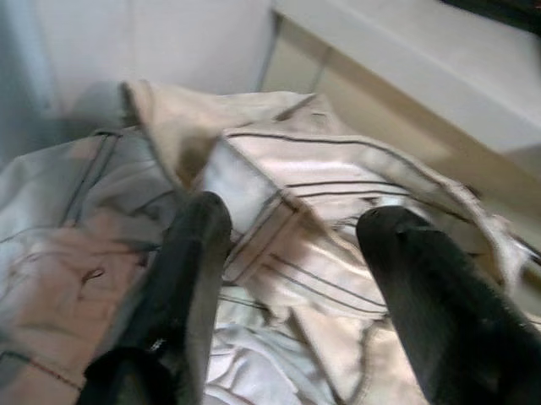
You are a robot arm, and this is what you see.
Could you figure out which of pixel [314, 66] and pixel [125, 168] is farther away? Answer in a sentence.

Between pixel [314, 66] and pixel [125, 168], the more distant from the lens is pixel [314, 66].

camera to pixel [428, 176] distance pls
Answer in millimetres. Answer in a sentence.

The distance from the camera to pixel [428, 176] is 158 mm.

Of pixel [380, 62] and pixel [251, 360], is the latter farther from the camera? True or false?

False.

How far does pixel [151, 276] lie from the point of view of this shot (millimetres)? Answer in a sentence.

The depth of pixel [151, 276] is 65 mm.

